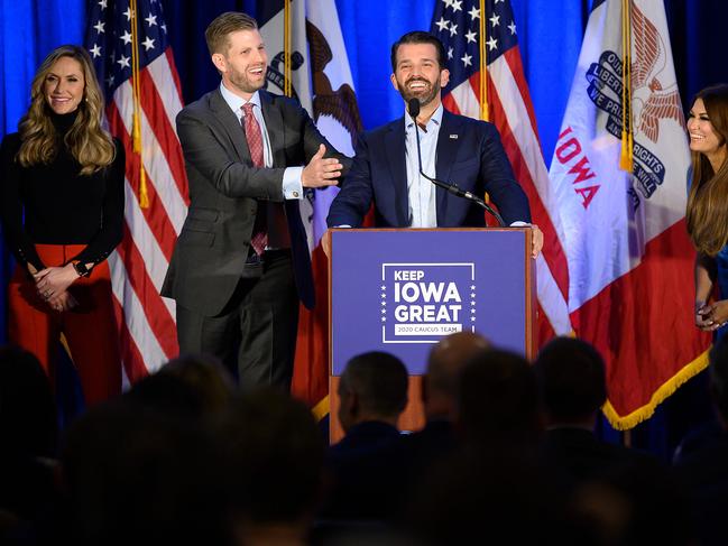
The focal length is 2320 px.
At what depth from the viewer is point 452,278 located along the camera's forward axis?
8.42 metres

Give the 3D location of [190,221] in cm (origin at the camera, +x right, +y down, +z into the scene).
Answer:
(-75, -22, 1004)

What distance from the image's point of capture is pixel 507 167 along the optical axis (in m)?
9.78

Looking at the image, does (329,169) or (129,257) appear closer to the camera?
(329,169)

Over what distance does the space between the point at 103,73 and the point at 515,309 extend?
4.87 meters

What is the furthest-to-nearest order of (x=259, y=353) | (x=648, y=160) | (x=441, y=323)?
1. (x=648, y=160)
2. (x=259, y=353)
3. (x=441, y=323)

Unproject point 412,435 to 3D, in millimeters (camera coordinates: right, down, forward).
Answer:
(109, 366, 5223)

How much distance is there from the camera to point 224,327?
32.5 ft

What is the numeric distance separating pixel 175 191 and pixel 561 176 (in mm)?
2130

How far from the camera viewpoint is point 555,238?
41.0 ft

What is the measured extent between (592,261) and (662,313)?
470 millimetres

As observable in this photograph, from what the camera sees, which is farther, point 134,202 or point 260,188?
point 134,202

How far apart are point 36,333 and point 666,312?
355 centimetres

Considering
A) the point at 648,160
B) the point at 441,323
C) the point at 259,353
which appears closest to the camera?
the point at 441,323

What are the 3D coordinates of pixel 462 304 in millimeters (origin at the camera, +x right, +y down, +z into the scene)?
(358, 114, 8414)

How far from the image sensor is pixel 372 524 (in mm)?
4285

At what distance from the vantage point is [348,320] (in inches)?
335

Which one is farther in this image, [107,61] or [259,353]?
[107,61]

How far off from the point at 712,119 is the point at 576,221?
204cm

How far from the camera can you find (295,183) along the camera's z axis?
9.26m

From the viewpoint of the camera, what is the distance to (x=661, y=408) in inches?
509

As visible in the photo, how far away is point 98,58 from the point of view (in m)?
12.7

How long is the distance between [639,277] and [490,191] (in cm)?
293
